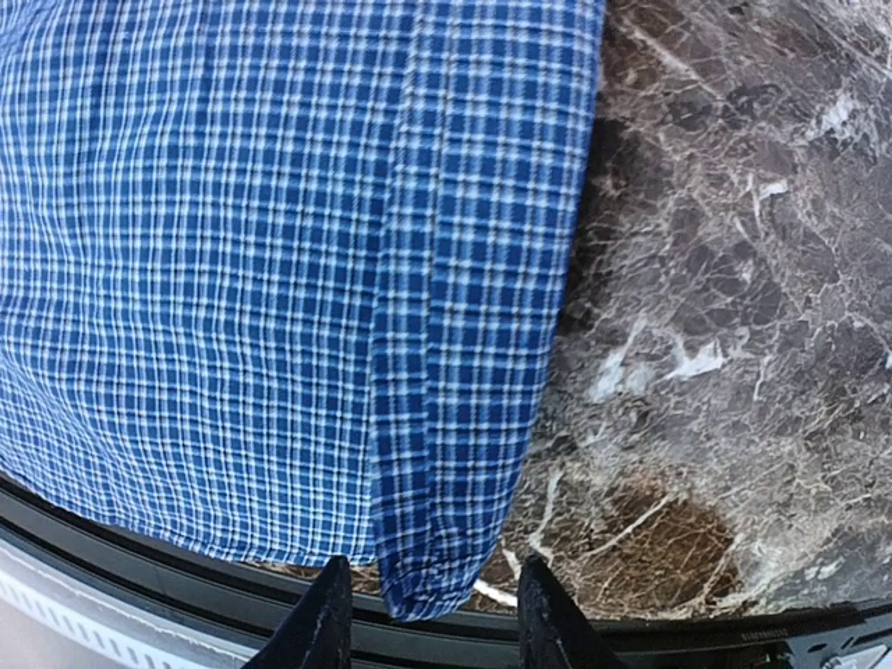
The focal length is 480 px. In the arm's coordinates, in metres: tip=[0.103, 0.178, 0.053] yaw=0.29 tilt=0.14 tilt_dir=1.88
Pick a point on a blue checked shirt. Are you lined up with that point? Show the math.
Blue checked shirt: at (289, 216)
Spot straight below the gripper: (435, 522)
Gap right in the picture ≈ -0.036 m
Gap up in the picture ≈ 0.072 m
Picture right, in the arm's axes = (cos(yaw), sin(yaw)) = (cos(0.29), sin(0.29)) = (0.958, 0.286)
Picture up, in the arm's axes = (-sin(yaw), cos(yaw)) = (-0.286, 0.958)
Move = gap right × picture right + gap up × picture up = -0.036 × (0.958, 0.286) + 0.072 × (-0.286, 0.958) = (-0.055, 0.059) m
New position = tip + move = (0.103, 0.178) + (-0.055, 0.059) = (0.048, 0.237) m
Distance to move = √((-0.055)² + 0.059²) = 0.081 m
Lined up (within 0.02 m)? 0.081 ≥ 0.02, so no
